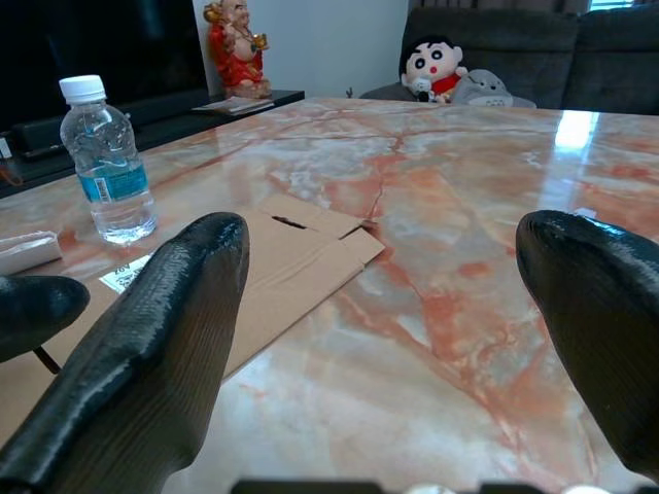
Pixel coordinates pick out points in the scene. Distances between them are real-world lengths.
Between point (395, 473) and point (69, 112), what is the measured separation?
335 mm

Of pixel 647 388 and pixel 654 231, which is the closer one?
pixel 647 388

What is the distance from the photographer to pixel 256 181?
1.580 feet

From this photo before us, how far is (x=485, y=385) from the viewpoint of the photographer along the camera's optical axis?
212 millimetres

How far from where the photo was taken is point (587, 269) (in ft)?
0.241

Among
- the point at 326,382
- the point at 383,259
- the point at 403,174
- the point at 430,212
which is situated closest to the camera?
the point at 326,382

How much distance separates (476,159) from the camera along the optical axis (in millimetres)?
516

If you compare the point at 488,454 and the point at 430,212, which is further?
the point at 430,212

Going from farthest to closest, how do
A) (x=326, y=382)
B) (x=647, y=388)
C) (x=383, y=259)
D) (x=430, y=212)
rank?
(x=430, y=212)
(x=383, y=259)
(x=326, y=382)
(x=647, y=388)

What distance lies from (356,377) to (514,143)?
46.7cm

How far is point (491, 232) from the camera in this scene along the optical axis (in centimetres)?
35.1

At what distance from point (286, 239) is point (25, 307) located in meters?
0.191

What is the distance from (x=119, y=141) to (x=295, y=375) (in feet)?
0.794

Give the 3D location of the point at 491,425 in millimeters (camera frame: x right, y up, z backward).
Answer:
(75, -86, -192)

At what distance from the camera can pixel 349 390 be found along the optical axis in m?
0.212

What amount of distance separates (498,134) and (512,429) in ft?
1.688

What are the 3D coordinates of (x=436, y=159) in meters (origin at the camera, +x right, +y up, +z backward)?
(0.135, 0.103, -0.523)

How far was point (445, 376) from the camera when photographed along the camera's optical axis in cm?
21.8

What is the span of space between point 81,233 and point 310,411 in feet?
0.989

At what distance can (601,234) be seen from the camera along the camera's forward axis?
0.249 ft

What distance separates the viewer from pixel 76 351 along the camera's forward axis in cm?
5.8

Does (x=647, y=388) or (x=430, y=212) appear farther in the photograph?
(x=430, y=212)

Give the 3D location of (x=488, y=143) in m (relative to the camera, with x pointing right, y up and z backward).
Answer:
(0.220, 0.133, -0.571)
